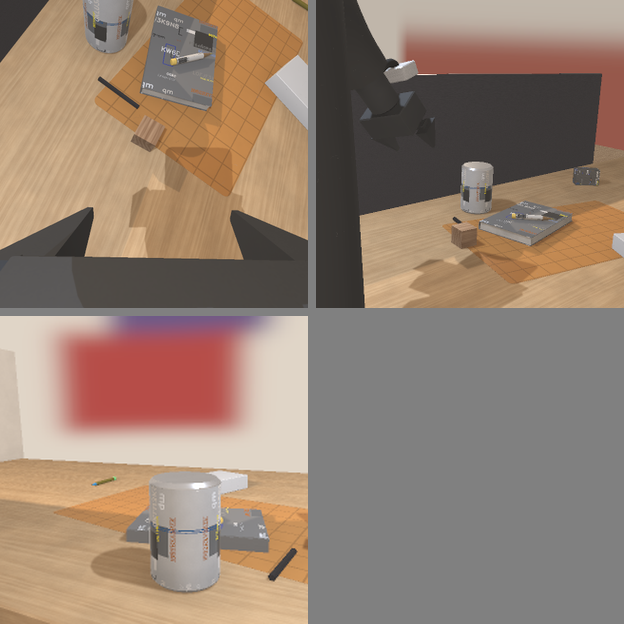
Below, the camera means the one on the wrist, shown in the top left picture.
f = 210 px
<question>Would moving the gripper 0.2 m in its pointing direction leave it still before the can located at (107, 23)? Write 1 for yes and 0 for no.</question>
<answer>1</answer>
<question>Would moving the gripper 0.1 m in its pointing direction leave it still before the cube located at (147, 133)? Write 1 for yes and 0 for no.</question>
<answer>1</answer>
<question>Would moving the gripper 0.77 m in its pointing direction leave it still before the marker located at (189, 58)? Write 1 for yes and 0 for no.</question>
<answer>0</answer>
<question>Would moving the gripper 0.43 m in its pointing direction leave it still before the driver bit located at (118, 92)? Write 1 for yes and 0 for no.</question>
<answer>0</answer>
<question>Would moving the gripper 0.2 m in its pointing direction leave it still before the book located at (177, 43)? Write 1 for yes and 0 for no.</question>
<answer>1</answer>
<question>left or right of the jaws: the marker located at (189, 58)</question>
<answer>Right.</answer>
